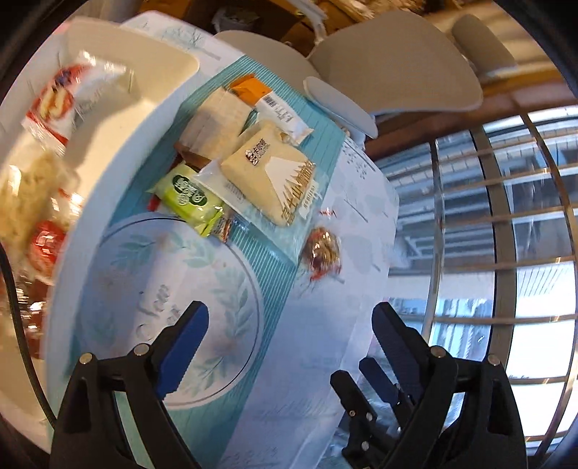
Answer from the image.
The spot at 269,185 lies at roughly 19 cm from the camera.
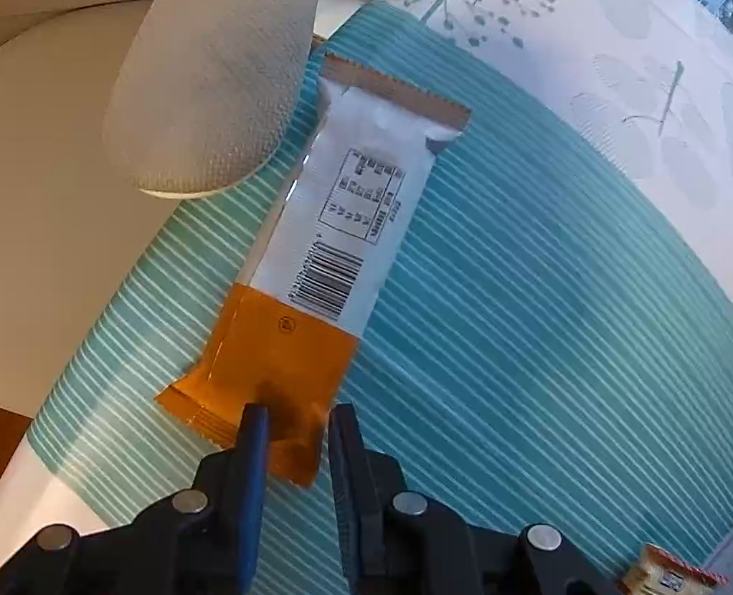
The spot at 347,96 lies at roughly 13 cm from the camera.
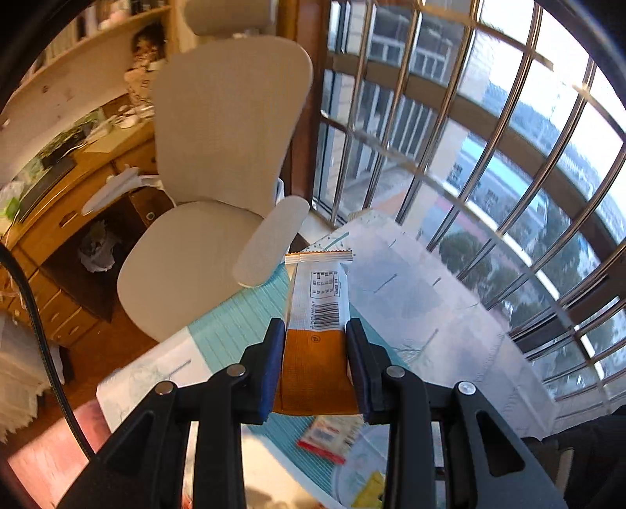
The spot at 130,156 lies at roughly 54 cm from the camera.
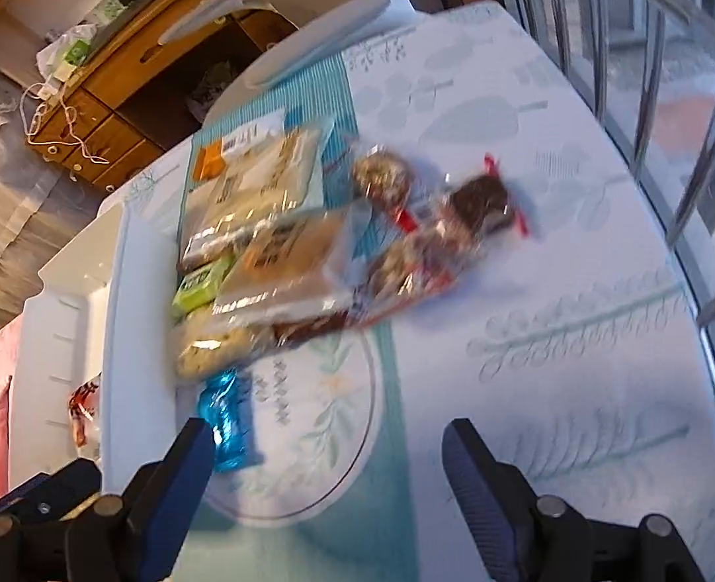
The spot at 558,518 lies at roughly 7 cm from the camera.
